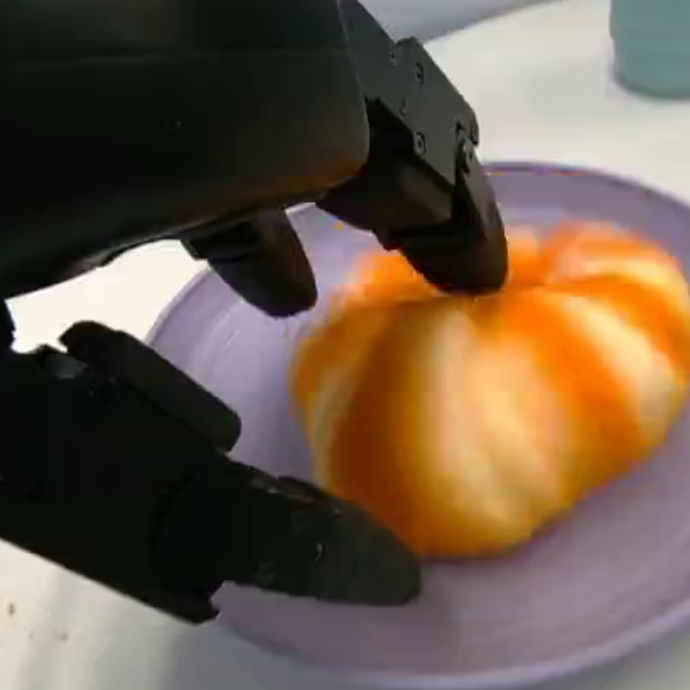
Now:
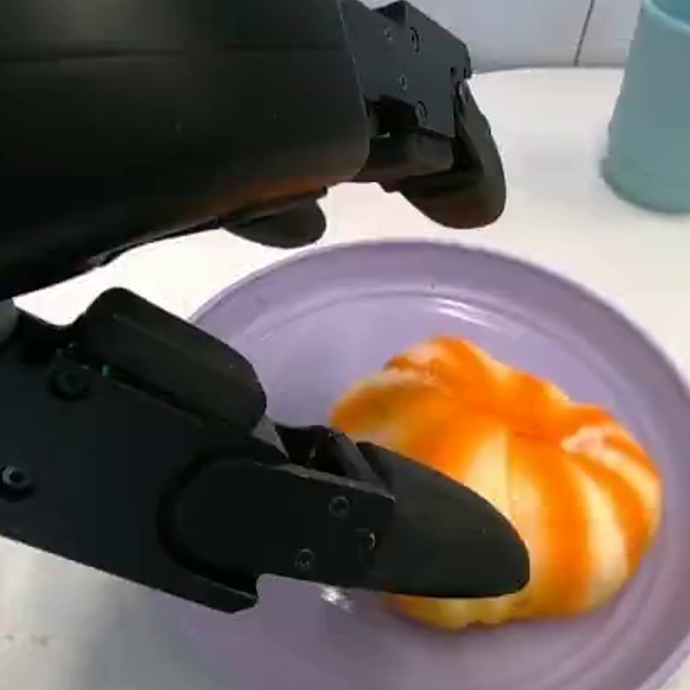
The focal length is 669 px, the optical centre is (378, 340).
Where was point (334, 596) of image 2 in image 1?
hidden
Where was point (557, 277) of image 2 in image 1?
[574, 168]
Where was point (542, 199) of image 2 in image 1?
[556, 118]
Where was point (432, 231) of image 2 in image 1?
hidden
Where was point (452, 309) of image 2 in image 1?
hidden
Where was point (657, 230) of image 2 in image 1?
[687, 117]
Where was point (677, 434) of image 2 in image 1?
out of view
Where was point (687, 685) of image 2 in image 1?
out of view
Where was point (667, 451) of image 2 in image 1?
out of view
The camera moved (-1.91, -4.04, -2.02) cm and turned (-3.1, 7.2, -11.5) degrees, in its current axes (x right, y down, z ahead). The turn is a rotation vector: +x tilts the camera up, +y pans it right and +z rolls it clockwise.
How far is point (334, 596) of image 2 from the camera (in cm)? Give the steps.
Match in image 1: hidden, so can't triangulate
Estimated depth ≈ 20.8 cm
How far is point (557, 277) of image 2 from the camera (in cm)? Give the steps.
Match in image 1: (574, 168)
Lens distortion: small
Corrected for the turn = (574, 168) rotated by (3.1, -7.2, 11.5) degrees = (521, 169)
Disparity in y = 169 - 277 = -108 px
Pixels from centre = 169 - 340 = -171 px
Depth = (focal length · move down - pixels from centre · move ahead) / disparity = (669 · (-4.04) - (-171) · (-2.02)) / (-108) = (-2702.76 - 345.42) / (-108) = -3048.18 / (-108) = 28.2 cm
